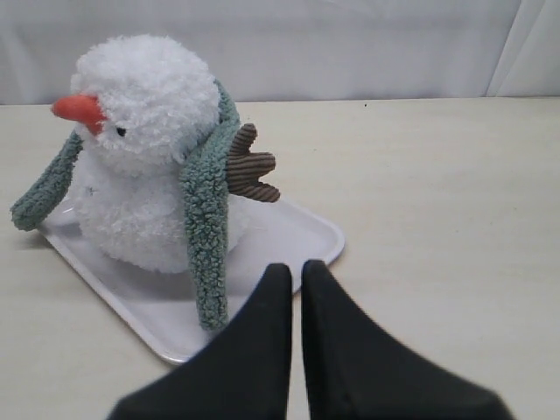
How far into the scene is point 487,176, counting from the camera in inches? Digits only.
Answer:
20.2
So how far away from us is point 428,220 in this picture in inches? Digits only.
Answer:
17.5
What is the distance between point 428,220 and point 466,18, measured point to point in inches? Digits only.
Answer:
14.8
Between point 36,186 and point 496,290, what's the distance in inches? Digits only.
Answer:
16.0
How much greater is the camera distance to point 466,18 than to point 496,290 in inches? Digits only.
Answer:
11.1
Which of point 464,338 and point 228,47 is the camera farther from?
Answer:
point 228,47
How far do you reckon point 464,338 is from point 487,176 in inches? Digits only.
Answer:
9.9
